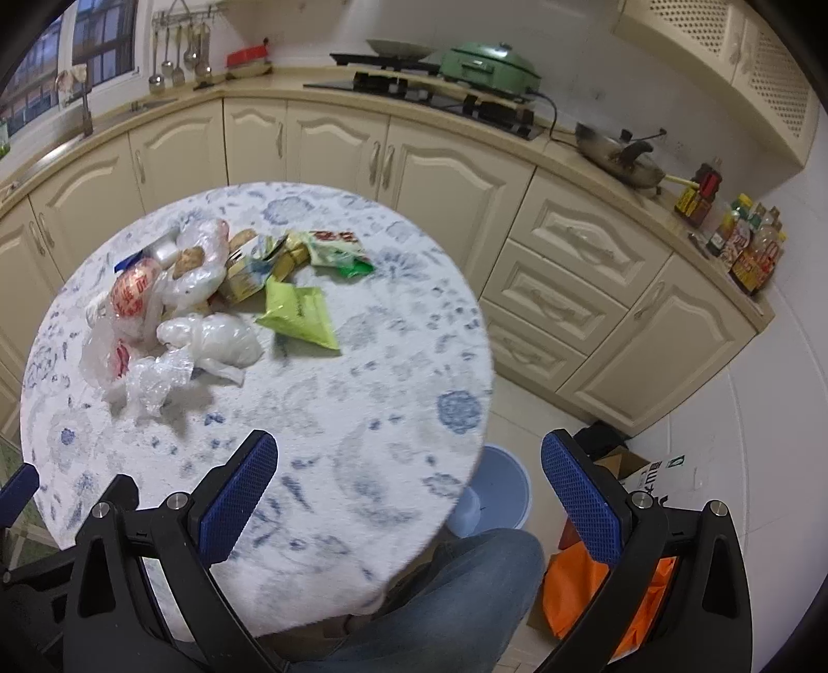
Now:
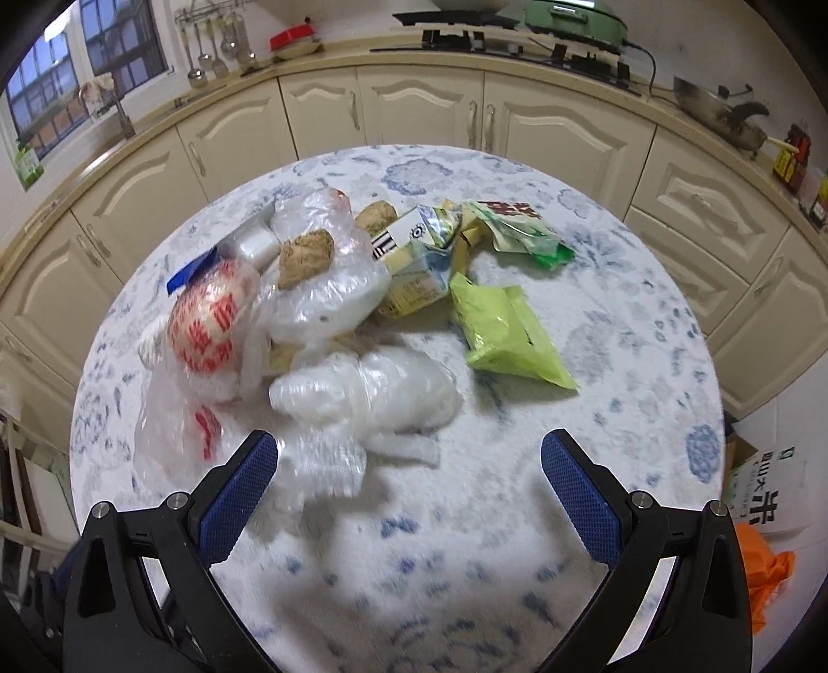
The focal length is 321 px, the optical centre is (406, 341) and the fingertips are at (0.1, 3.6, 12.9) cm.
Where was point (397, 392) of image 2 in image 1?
[217, 334]
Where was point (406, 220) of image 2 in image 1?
[251, 243]
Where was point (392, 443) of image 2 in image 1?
[216, 367]
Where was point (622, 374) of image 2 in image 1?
[383, 347]
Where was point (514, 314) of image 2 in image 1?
[297, 299]
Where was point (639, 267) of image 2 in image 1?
[436, 278]
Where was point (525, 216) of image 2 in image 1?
[340, 241]
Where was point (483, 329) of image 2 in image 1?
[271, 306]
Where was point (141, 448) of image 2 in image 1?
[80, 374]
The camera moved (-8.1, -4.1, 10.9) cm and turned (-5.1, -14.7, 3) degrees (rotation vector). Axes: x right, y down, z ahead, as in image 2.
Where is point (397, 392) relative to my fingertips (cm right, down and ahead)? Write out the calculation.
In image 1: (217, 334)
Lens distortion: too large to triangulate
Estimated depth ≈ 13.4 cm
Right of the camera = (x − centre x) × depth / focal length = (397 − 406) × 13.4 / 321 = -0.4 cm
Down from the camera = (y − centre y) × depth / focal length = (392 − 341) × 13.4 / 321 = 2.1 cm
Offset = (right, down, depth) − fingertips = (-0.4, 2.1, 13.4) − (0.1, 3.6, 12.9) = (-0.5, -1.5, 0.5) cm
Would the fingertips close on that exact spot? maybe
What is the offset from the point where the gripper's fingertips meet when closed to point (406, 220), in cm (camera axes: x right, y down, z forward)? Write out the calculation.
In image 1: (251, 243)
Lens distortion: too large to triangulate
Estimated depth ≈ 18.0 cm
Right of the camera ≈ 0.0 cm
Down from the camera ≈ -7.1 cm
Offset = (right, down, depth) − fingertips = (0.0, -7.1, 18.0) − (0.1, 3.6, 12.9) = (-0.1, -10.7, 5.1) cm
Would the fingertips close on that exact spot? no
